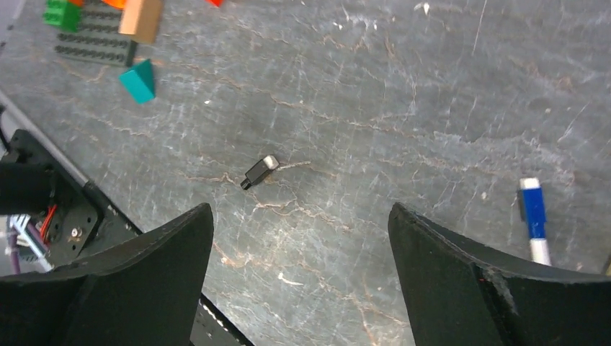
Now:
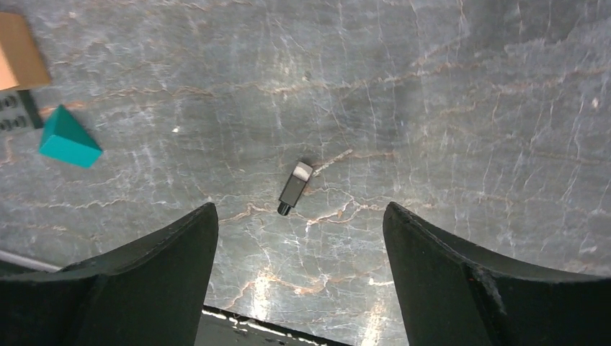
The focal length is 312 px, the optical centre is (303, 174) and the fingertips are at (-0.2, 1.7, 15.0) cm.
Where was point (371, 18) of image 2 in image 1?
[357, 80]
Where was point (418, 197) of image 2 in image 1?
[341, 217]
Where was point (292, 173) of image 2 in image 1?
[263, 159]
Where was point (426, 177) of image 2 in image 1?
[352, 204]
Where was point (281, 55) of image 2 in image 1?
[294, 81]
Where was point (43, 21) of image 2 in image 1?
[171, 10]
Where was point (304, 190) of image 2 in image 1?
[266, 178]
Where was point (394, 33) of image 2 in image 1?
[368, 95]
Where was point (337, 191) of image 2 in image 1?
[288, 188]
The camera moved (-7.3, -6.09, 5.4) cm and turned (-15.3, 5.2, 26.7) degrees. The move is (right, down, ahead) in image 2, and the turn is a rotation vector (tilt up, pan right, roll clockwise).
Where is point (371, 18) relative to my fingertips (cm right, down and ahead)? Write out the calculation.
Same point in image 1: (357, 80)
Lens distortion: small
Without the rotation = (357, 80) rotated by (15.3, -5.2, -26.7) degrees = (260, -28)
Disparity in x = 260 - 371 = -111 px
Pixels from centre = 260 - 303 = -43 px
Depth = (focal length * move right - pixels from centre * move ahead) / disparity = (312 * (-7.3) - (-43) * 5.4) / (-111) = (-2277.6 - (-232.2)) / (-111) = -2045.4 / (-111) = 18.4 cm
Right of the camera = (x - centre x) * depth / focal length = (371 - 303) * 18.4 / 312 = 4.0 cm
Down from the camera = (y - centre y) * depth / focal length = (18 - 174) * 18.4 / 312 = -9.2 cm
Offset = (right, down, depth) - fingertips = (4.0, -9.2, 18.4) - (-0.2, 1.7, 15.0) = (4.2, -10.9, 3.4) cm
Is that point where the fingertips would close? no
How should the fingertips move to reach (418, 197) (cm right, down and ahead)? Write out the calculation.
Same point in image 1: (341, 217)
Lens distortion: small
Without the rotation = (341, 217) rotated by (15.3, -5.2, -26.7) degrees = (309, 121)
Disparity in x = 309 - 418 = -109 px
Pixels from centre = 309 - 303 = 6 px
Depth = (focal length * move right - pixels from centre * move ahead) / disparity = (312 * (-7.3) - 6 * 5.4) / (-109) = (-2277.6 - 32.4) / (-109) = -2310 / (-109) = 21.2 cm
Right of the camera = (x - centre x) * depth / focal length = (418 - 303) * 21.2 / 312 = 7.8 cm
Down from the camera = (y - centre y) * depth / focal length = (197 - 174) * 21.2 / 312 = 1.6 cm
Offset = (right, down, depth) - fingertips = (7.8, 1.6, 21.2) - (-0.2, 1.7, 15.0) = (8.0, -0.1, 6.2) cm
Is that point where the fingertips would close? no
